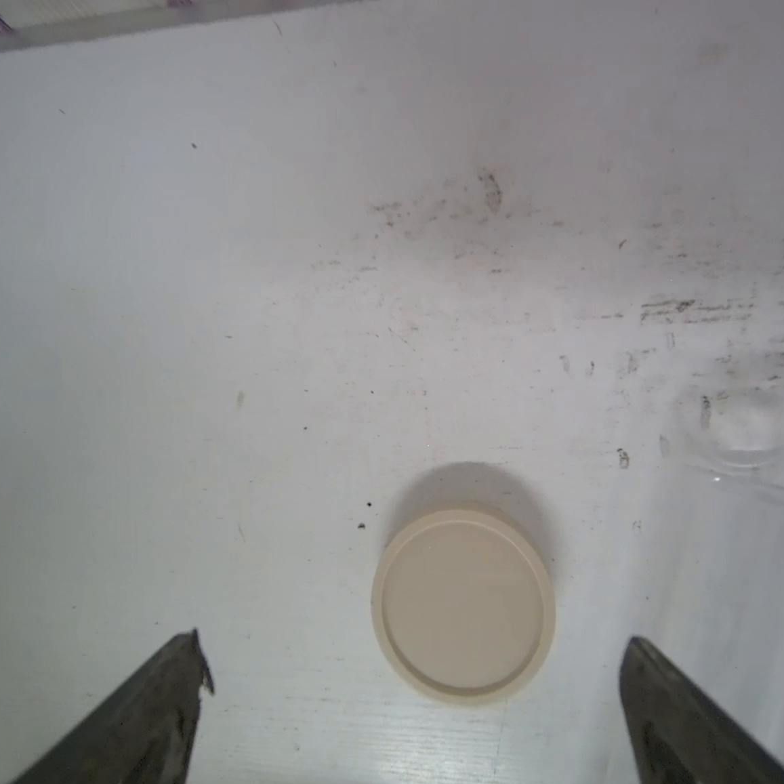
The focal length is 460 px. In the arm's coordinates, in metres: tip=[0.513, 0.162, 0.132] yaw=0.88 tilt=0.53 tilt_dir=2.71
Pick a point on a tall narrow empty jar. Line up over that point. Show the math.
Tall narrow empty jar: at (752, 563)
Going straight down, the gripper lands at: (445, 540)
Gap right in the image ≈ 0.131 m
Gap up in the image ≈ -0.007 m
Image right, in the arm's axes = (cos(yaw), sin(yaw)) = (cos(0.88), sin(0.88)) = (0.637, 0.771)
Image up, in the arm's axes = (-sin(yaw), cos(yaw)) = (-0.771, 0.637)
Move = gap right × image right + gap up × image up = 0.131 × (0.637, 0.771) + (-0.007) × (-0.771, 0.637) = (0.089, 0.097) m
Target = tip + move = (0.513, 0.162) + (0.089, 0.097) = (0.602, 0.259) m
Distance to move = √(0.089² + 0.097²) = 0.132 m
Already lined up (within 0.02 m)? 0.132 ≥ 0.02, so no
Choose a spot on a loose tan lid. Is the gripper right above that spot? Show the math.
Loose tan lid: at (463, 605)
Going straight down, the gripper lands at: (445, 540)
Gap right in the image ≈ 0.007 m
Gap up in the image ≈ -0.026 m
Image right, in the arm's axes = (cos(yaw), sin(yaw)) = (cos(0.88), sin(0.88)) = (0.637, 0.771)
Image up, in the arm's axes = (-sin(yaw), cos(yaw)) = (-0.771, 0.637)
Move = gap right × image right + gap up × image up = 0.007 × (0.637, 0.771) + (-0.026) × (-0.771, 0.637) = (0.025, -0.011) m
Target = tip + move = (0.513, 0.162) + (0.025, -0.011) = (0.538, 0.151) m
Distance to move = √(0.025² + (-0.011)²) = 0.027 m
Lined up (within 0.02 m)? 0.027 ≥ 0.02, so no
